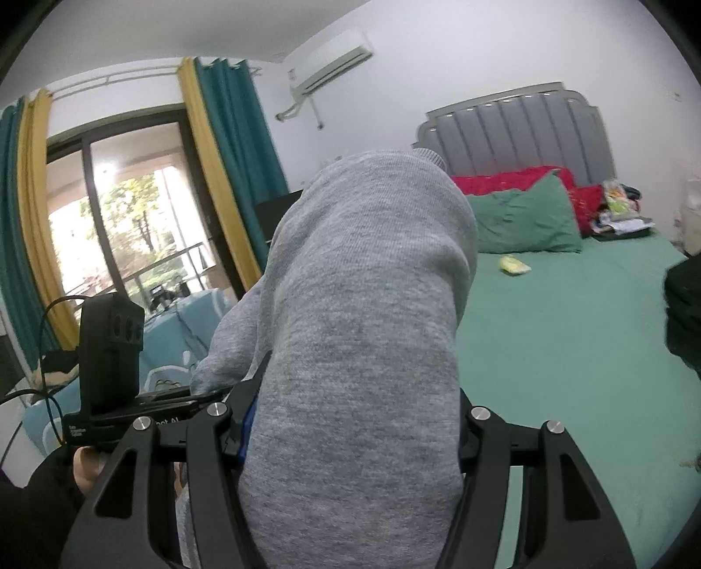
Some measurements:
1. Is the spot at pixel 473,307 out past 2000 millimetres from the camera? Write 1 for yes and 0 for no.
0
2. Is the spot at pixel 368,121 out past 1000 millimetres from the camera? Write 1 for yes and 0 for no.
1
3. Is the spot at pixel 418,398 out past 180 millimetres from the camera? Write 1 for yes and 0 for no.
0
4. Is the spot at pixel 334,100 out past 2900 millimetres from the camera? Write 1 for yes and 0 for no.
0
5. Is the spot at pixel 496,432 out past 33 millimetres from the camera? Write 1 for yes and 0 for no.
1
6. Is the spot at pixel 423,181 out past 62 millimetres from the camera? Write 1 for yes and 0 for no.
1
